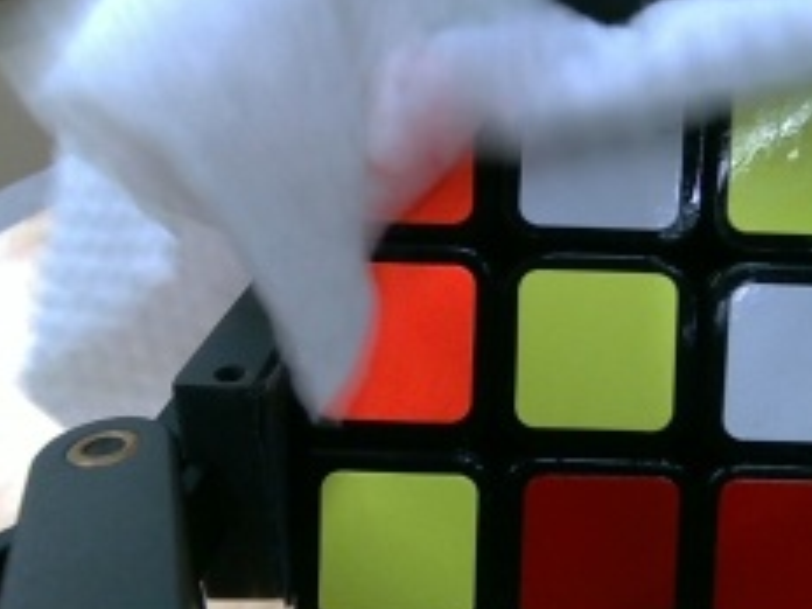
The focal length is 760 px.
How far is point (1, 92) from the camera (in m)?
1.403
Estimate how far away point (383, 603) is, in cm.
7.9
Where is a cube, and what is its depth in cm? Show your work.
Location: (600, 379)
Edges: (596, 271), (596, 428)
Apparent span = 428 - 271 = 157 px
Physical span ~ 1.6 cm
Distance = focal length * physical span / apparent span = 760 * 1.6 / 157 = 7.7 cm
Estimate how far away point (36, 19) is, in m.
1.423
